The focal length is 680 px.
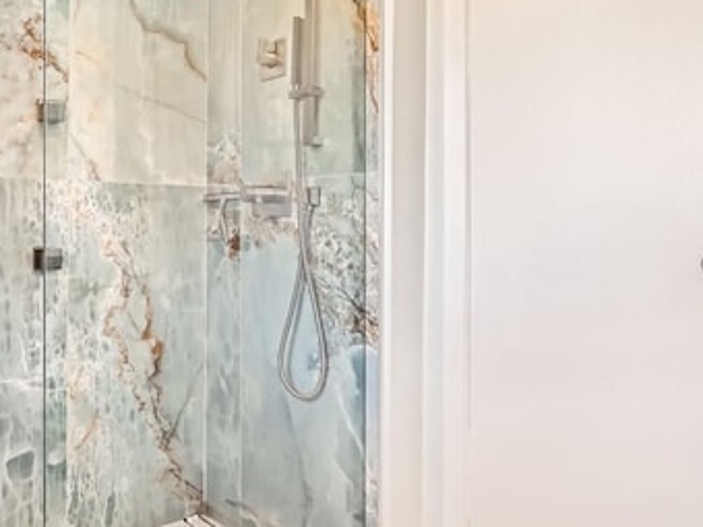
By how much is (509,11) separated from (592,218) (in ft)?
1.70

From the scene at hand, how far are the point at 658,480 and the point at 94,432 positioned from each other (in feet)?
4.88

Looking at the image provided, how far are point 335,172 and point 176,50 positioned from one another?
0.67 m

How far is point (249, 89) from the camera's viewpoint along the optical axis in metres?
1.99

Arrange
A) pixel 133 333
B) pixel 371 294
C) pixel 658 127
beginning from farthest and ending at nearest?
pixel 133 333 → pixel 371 294 → pixel 658 127

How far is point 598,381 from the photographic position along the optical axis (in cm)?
157

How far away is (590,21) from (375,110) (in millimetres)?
503

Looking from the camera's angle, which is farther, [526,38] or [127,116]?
[127,116]

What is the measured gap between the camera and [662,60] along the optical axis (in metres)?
1.44

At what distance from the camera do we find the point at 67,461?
1.99 m

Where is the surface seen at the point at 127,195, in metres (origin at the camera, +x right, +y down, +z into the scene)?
(-0.70, -0.21, 2.02)

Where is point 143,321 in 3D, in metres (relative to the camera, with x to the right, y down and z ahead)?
(-0.66, 0.18, 2.08)

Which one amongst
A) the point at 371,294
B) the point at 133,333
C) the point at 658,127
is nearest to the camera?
the point at 658,127

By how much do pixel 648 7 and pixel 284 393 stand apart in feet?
4.25

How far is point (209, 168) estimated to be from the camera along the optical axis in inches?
82.4

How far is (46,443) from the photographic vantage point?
197 cm

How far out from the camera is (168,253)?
2.10m

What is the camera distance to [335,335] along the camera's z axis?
1849mm

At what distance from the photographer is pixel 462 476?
178 cm

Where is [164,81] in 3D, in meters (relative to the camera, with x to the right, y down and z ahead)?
(-0.58, -0.57, 2.02)

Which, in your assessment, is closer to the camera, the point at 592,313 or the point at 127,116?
the point at 592,313

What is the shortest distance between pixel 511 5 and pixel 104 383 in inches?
61.0

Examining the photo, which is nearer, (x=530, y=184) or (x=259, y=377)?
(x=530, y=184)
